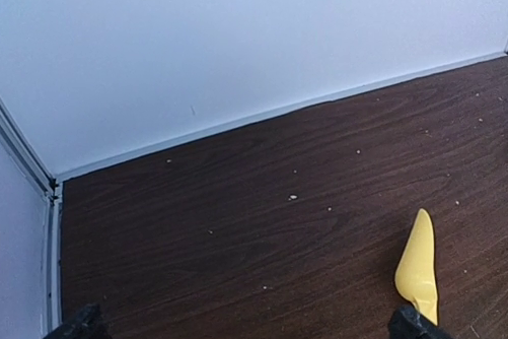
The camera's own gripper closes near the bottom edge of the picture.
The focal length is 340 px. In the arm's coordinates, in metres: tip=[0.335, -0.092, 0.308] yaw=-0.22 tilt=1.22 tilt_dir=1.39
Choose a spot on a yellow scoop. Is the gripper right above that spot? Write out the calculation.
Yellow scoop: at (415, 280)
Spot straight below the gripper: below the image
Error right in the image: about 0.158 m
Error up in the image: about 0.108 m
Image right, in the arm's axes = (cos(yaw), sin(yaw)) = (cos(-0.22), sin(-0.22)) = (0.976, -0.218)
Image up, in the arm's axes = (-sin(yaw), cos(yaw)) = (0.218, 0.976)
Move = error right * image right + error up * image up = 0.158 * (0.976, -0.218) + 0.108 * (0.218, 0.976) = (0.178, 0.071) m
Goal = tip + move = (0.335, -0.092) + (0.178, 0.071) = (0.513, -0.021) m
Distance to move = sqrt(0.178^2 + 0.071^2) = 0.192 m
Lined up (within 0.02 m)? 0.192 >= 0.02, so no
